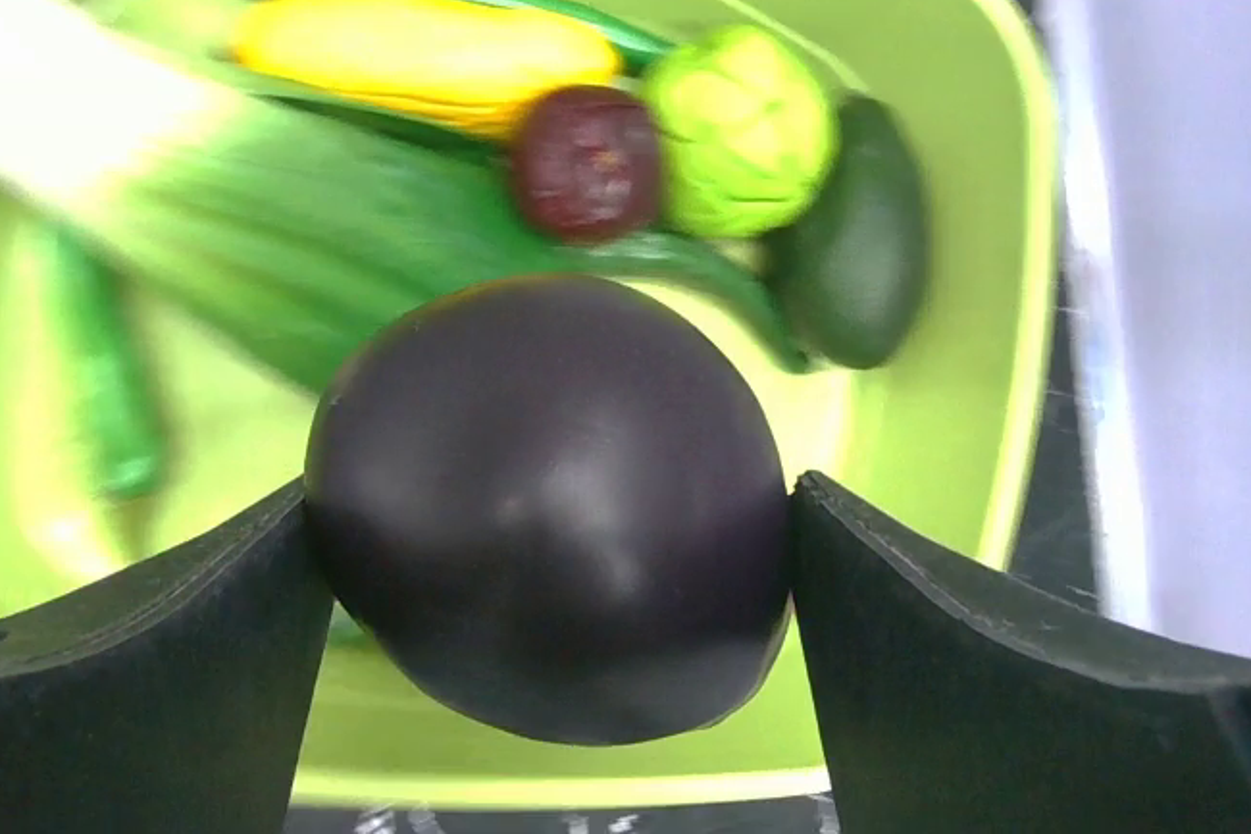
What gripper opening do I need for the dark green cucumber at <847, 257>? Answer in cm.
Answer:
Around 5 centimetres across.
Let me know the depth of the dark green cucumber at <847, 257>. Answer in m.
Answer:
Maybe 0.29 metres.
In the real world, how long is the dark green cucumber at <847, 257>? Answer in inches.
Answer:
I'd say 3 inches.
